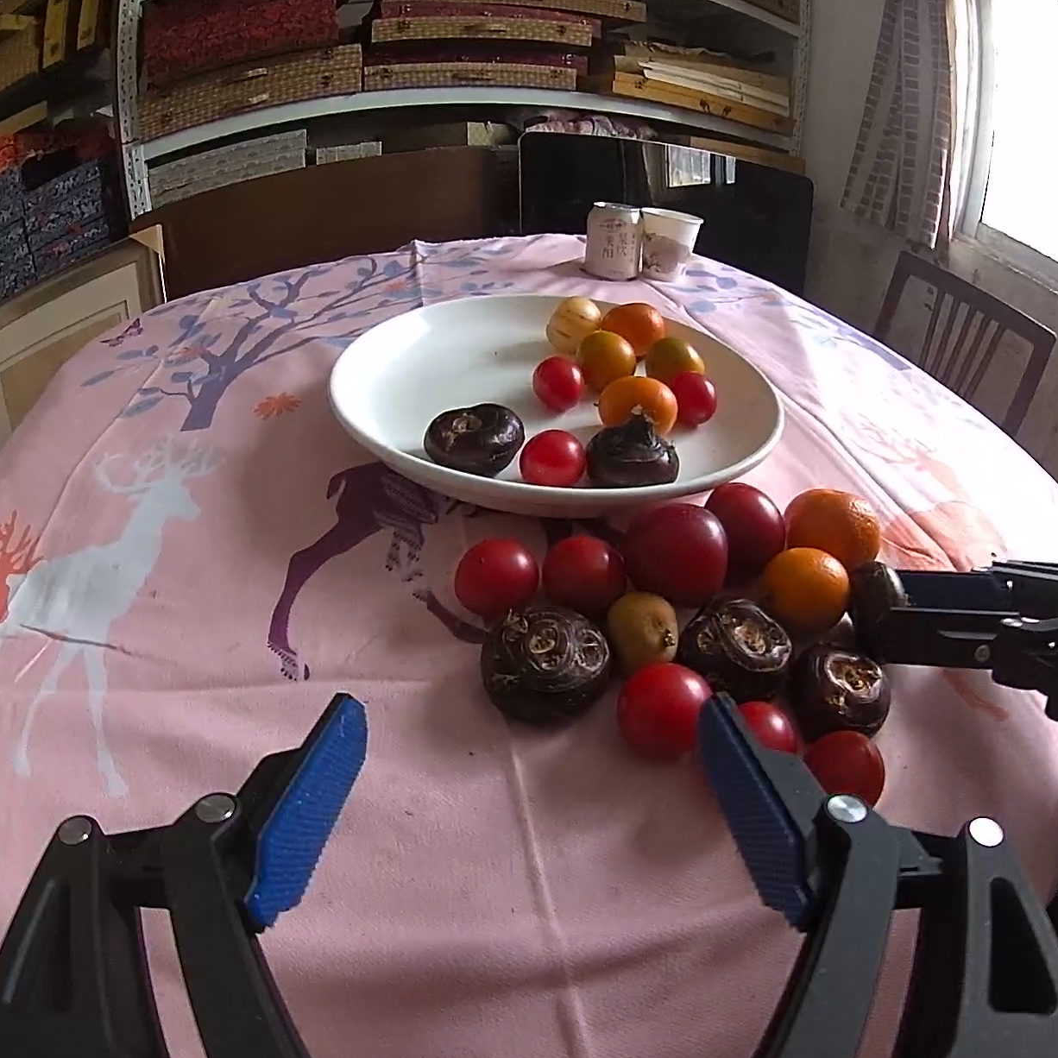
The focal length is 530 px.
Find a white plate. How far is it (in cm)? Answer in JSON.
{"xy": [400, 379], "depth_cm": 30.5}
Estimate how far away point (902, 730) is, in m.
0.158
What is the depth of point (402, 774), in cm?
15.3
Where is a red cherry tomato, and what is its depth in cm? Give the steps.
Position in the image: (664, 708)
Endpoints: (645, 758), (675, 663)
Size in the image = sqrt((675 - 645)**2 + (758 - 663)**2) = 100 px
Actual size ~ 3.0 cm
Depth = focal length * actual size / size in the image = 530 * 3.0 / 100 = 15.9 cm
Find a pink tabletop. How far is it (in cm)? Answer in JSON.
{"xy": [193, 689], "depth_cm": 16.6}
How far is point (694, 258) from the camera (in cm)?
63.1
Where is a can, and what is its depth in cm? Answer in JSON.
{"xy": [614, 241], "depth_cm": 51.3}
